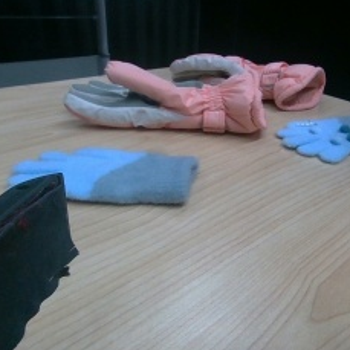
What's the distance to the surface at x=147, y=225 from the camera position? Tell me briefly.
I'd say 21.2 cm.
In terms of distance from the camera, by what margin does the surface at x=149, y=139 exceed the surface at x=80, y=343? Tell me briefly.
The surface at x=149, y=139 is farther by 18.6 cm.
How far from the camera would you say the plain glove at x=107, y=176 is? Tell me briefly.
Approximately 24.4 cm.
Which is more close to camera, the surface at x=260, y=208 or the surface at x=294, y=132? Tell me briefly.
The surface at x=260, y=208 is nearer the lens.
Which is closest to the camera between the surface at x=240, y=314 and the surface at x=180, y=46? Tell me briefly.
Pretty sure it's the surface at x=240, y=314.
